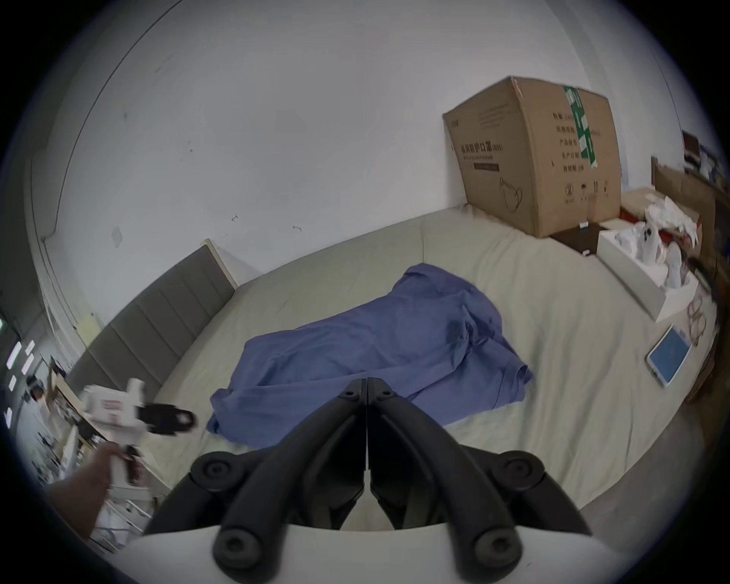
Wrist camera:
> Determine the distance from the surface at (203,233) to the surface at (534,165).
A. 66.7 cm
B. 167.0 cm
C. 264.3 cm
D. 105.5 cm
B.
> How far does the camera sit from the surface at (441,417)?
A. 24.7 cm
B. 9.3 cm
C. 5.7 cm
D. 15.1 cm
A.
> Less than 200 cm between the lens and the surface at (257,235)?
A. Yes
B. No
A.
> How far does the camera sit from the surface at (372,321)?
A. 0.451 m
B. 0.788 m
A.
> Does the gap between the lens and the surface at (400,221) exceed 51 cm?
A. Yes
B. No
A.
